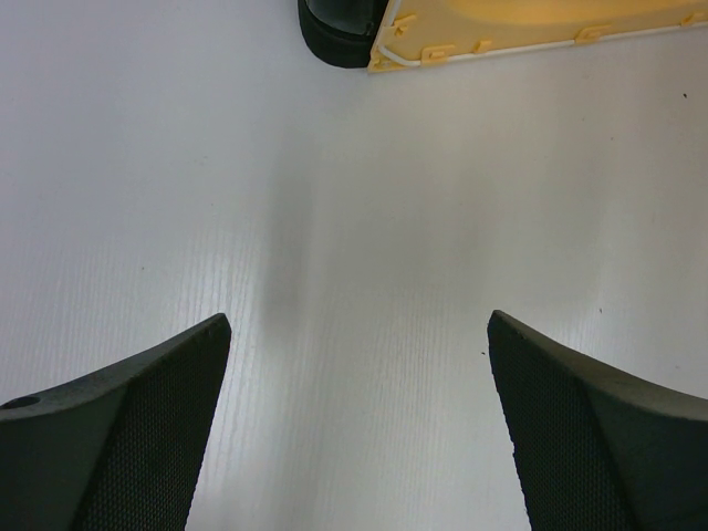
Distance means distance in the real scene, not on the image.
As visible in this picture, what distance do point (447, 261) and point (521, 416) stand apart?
0.684ft

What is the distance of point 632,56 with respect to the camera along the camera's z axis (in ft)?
1.15

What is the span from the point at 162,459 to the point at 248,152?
23.8 centimetres

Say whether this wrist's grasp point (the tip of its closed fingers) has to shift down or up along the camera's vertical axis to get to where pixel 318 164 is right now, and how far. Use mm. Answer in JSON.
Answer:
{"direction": "up", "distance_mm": 91}

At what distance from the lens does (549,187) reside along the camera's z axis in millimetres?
335

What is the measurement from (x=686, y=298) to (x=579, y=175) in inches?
5.40

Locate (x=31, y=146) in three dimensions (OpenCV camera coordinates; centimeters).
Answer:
(-21.3, -7.8, 27.8)

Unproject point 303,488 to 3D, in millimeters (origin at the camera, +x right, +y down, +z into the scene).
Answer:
(-39, 153, 299)

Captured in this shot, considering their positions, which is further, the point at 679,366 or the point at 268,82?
the point at 679,366

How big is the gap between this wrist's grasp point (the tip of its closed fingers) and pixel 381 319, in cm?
16.4

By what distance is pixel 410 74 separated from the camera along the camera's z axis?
0.32 meters

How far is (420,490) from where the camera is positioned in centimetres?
31.2

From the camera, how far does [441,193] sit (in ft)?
1.05

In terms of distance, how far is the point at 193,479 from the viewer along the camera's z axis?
0.386 feet

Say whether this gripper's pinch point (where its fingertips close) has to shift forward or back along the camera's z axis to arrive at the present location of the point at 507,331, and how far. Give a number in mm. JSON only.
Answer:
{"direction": "back", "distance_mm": 22}

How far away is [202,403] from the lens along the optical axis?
0.12 metres

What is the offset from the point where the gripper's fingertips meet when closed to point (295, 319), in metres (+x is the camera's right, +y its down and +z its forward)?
(-0.043, 0.017, 0.152)

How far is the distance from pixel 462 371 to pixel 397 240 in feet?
0.35

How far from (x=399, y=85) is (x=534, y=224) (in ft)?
0.48

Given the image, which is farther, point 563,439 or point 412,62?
point 412,62

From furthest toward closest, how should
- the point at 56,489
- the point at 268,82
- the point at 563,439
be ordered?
the point at 268,82 → the point at 563,439 → the point at 56,489

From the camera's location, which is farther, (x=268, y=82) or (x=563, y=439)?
(x=268, y=82)

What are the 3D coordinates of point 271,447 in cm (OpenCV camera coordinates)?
(-6.1, 12.4, 29.6)

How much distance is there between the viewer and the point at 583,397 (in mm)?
83

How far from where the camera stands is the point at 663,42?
0.35 m

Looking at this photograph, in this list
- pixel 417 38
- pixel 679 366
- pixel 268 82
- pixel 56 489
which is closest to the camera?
pixel 56 489

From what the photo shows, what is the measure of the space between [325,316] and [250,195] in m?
0.10
